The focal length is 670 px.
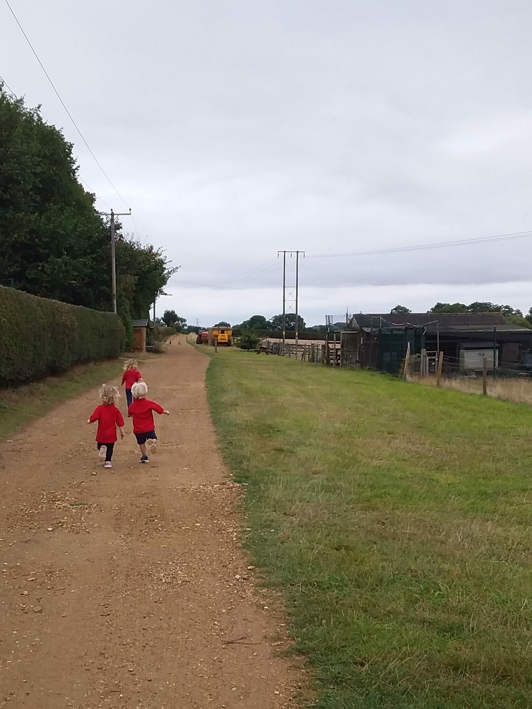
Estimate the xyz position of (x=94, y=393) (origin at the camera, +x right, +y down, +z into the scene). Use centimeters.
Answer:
(-469, 108, 1808)

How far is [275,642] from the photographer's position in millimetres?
3930

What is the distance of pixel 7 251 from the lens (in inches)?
1106

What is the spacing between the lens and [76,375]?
21215 millimetres

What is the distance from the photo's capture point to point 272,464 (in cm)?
885

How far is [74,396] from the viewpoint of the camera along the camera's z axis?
669 inches

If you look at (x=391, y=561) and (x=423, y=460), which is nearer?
(x=391, y=561)

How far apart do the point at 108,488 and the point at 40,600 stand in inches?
121

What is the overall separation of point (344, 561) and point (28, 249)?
91.0 feet

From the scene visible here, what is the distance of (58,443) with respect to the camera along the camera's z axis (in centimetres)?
1029

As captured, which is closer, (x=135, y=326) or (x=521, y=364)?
(x=521, y=364)

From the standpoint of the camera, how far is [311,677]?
3.51 metres

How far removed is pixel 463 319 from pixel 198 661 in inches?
1727

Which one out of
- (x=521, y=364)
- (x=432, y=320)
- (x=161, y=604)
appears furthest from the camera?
(x=432, y=320)

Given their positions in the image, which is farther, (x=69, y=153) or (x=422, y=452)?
(x=69, y=153)

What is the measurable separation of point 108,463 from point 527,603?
5668 millimetres

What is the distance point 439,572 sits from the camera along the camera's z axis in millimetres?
4936

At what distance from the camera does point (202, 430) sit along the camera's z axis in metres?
12.0

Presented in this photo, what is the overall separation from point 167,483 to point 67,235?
25343 millimetres

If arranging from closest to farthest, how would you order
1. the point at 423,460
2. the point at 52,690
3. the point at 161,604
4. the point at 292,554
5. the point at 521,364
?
the point at 52,690
the point at 161,604
the point at 292,554
the point at 423,460
the point at 521,364

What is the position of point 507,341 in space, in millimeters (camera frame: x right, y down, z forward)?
(11285, -590, 31484)

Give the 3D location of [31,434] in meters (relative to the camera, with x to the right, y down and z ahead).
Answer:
(-3.93, 1.34, 11.07)

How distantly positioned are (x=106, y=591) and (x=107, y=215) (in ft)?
112
